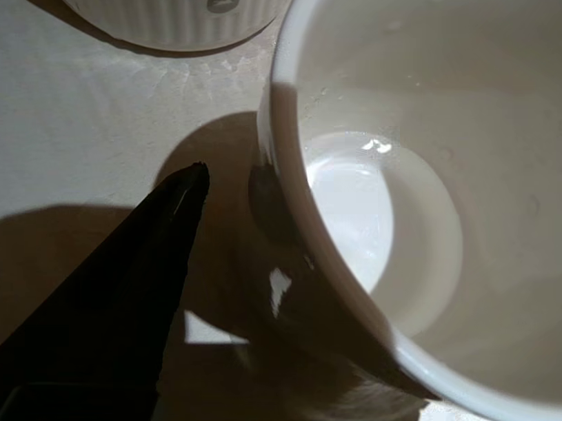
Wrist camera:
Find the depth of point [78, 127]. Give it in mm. It's about 163mm away.
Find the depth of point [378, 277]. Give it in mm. It's about 157mm away.
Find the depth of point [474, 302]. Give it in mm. It's about 134mm away.
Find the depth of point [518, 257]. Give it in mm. It's about 124mm away.
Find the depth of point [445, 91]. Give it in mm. It's about 133mm away.
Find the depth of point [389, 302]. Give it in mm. It's about 154mm away.
